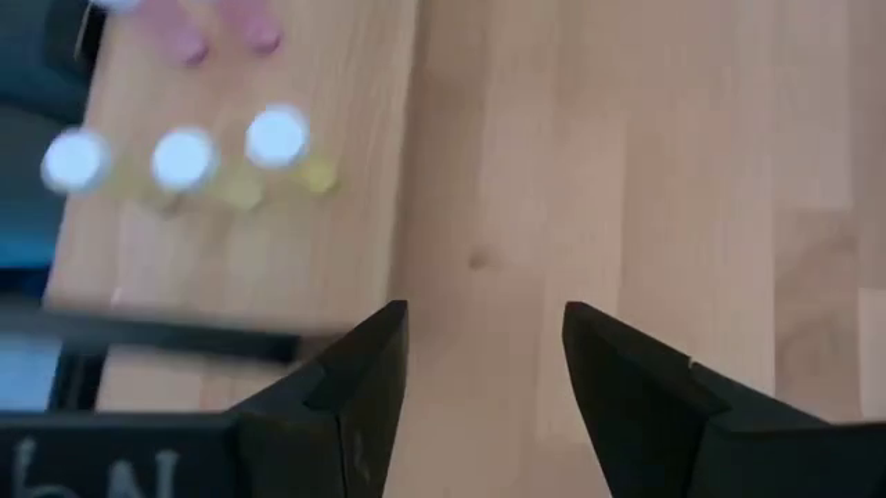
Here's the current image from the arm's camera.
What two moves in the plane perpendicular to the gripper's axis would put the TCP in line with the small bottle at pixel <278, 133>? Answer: left: 3.3 inches and up: 1.3 inches
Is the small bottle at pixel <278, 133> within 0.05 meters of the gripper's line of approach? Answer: nope
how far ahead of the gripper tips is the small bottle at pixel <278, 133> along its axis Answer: around 4.1 inches
